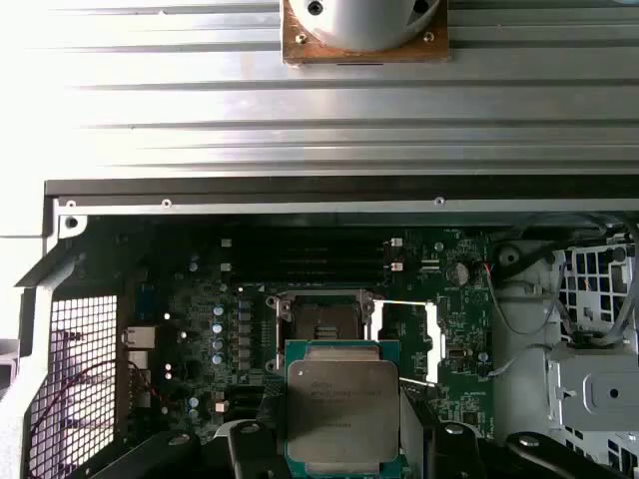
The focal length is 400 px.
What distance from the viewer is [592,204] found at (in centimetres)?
19.6

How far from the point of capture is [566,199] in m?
0.196

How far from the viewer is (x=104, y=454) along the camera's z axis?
286 millimetres

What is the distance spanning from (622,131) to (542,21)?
0.130 m

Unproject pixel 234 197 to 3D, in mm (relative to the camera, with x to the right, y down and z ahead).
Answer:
(-43, -24, 199)

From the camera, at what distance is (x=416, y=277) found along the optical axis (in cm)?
34.3

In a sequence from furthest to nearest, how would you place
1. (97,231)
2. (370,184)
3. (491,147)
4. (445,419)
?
1. (491,147)
2. (445,419)
3. (97,231)
4. (370,184)

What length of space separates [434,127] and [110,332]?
33.2 centimetres

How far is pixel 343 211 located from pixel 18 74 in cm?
39.2

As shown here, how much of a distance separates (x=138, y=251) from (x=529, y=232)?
0.334 m

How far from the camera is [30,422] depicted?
0.718ft

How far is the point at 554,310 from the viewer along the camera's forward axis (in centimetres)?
34.7

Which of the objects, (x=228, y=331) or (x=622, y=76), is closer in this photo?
(x=228, y=331)

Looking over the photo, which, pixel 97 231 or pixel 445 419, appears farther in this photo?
pixel 445 419

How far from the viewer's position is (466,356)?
0.333 metres

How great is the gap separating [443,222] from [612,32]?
262 mm

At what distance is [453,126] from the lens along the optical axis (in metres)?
0.373

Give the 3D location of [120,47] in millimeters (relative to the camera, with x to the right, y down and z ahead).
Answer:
(-197, -195, 386)

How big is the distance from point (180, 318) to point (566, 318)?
0.329m

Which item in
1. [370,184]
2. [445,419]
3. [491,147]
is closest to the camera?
[370,184]

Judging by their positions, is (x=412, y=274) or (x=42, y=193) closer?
(x=42, y=193)

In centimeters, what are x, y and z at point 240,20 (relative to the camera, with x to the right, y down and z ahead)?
(-7.9, -22.1, 38.6)

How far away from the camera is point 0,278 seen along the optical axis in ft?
0.676
